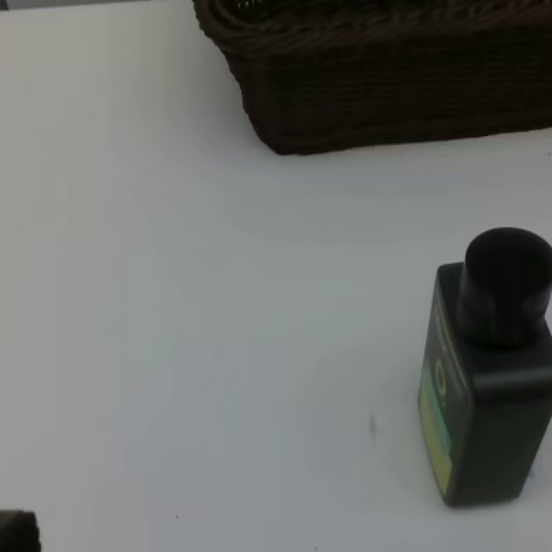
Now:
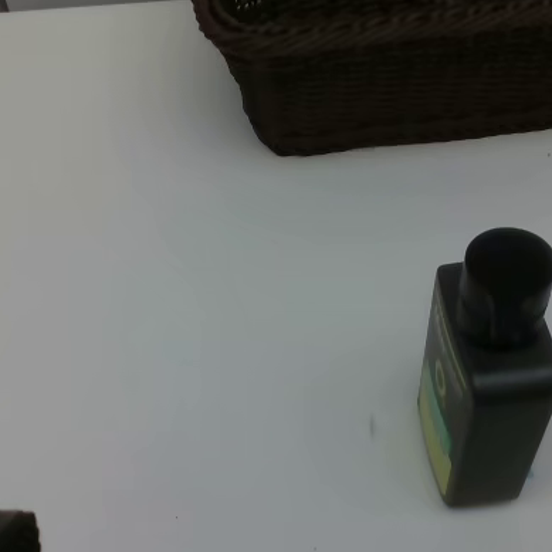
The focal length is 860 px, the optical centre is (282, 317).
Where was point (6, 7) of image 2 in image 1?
[5, 5]
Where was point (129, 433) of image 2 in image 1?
[129, 433]
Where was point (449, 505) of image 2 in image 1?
[449, 505]
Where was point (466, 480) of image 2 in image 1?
[466, 480]
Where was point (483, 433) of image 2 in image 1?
[483, 433]
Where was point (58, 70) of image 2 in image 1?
[58, 68]
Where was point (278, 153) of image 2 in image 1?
[278, 152]
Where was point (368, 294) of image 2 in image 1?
[368, 293]
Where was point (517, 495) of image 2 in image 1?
[517, 495]
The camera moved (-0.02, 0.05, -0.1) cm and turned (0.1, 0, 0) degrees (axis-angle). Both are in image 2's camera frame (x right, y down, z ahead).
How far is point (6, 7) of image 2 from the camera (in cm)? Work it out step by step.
Same point in image 1: (5, 5)
Lens distortion: small
Without the rotation = (5, 5) rotated by (-0.1, 0, 0) degrees = (5, 7)
Disparity in x = 5 - 6 = -1 px, too small to triangulate
Estimated depth ~ 69.3 cm
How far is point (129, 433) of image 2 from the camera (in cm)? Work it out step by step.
Same point in image 1: (129, 433)
Lens distortion: small
Without the rotation = (129, 433) rotated by (-0.1, 0, 0) degrees = (129, 435)
Disparity in y = 435 - 433 = 2 px, too small to triangulate
Estimated depth ~ 44.2 cm
